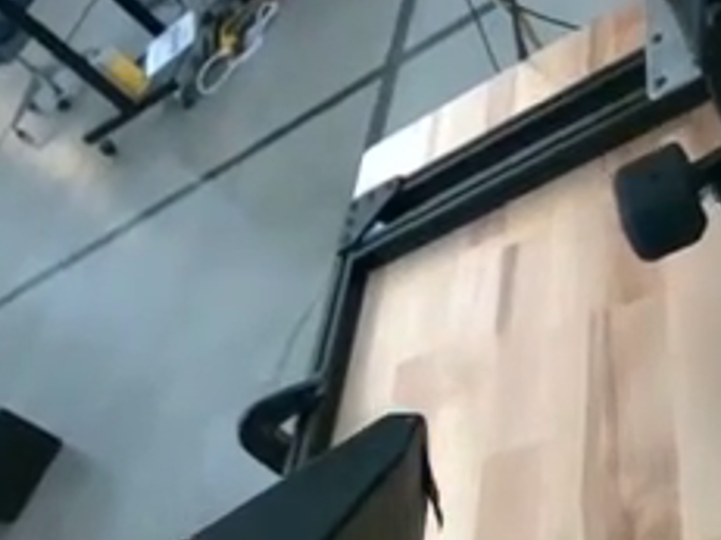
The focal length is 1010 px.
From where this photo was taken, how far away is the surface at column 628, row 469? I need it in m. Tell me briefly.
Depth: 0.52 m.
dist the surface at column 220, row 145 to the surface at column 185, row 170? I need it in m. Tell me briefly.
approx 0.19 m
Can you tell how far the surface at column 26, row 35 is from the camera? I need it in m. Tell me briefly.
Depth: 5.00 m.
